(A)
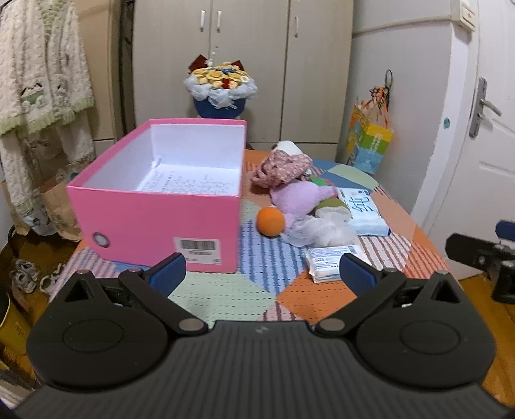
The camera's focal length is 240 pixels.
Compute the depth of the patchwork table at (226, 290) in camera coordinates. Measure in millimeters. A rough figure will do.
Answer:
Roughly 252 millimetres from the viewpoint.
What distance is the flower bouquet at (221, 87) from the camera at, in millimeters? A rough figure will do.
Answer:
It's roughly 745 millimetres from the lens.
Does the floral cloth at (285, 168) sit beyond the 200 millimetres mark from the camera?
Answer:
Yes
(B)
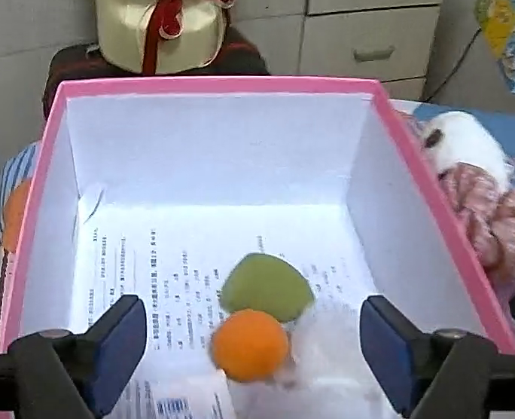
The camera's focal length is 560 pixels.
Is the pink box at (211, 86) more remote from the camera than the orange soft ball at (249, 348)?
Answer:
Yes
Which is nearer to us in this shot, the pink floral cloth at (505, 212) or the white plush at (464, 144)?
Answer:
That would be the pink floral cloth.
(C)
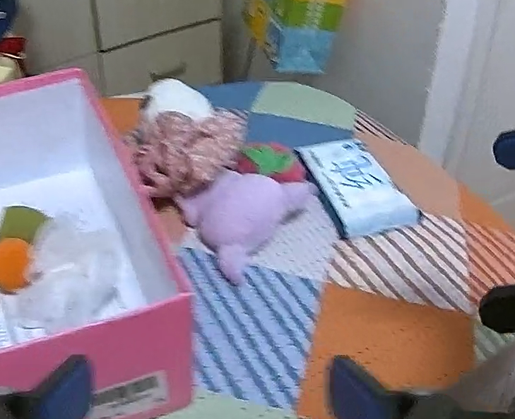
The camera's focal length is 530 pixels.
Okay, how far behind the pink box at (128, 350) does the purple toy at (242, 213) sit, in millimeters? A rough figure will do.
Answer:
by 162 millimetres
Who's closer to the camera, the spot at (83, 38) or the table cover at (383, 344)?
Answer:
The table cover at (383, 344) is closest.
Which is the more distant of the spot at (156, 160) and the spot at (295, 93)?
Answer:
It would be the spot at (295, 93).
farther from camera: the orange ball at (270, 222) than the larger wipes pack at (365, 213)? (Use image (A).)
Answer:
No
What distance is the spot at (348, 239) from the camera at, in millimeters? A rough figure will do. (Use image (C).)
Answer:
It's about 444 millimetres away.
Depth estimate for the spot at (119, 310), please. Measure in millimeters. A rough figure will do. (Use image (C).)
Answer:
Estimated at 351 millimetres.
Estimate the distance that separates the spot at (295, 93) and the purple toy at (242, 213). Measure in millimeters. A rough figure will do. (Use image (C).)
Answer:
About 303 millimetres.
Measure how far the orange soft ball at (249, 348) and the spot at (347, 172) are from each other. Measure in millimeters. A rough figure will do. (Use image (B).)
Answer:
Best guess: 163 millimetres.
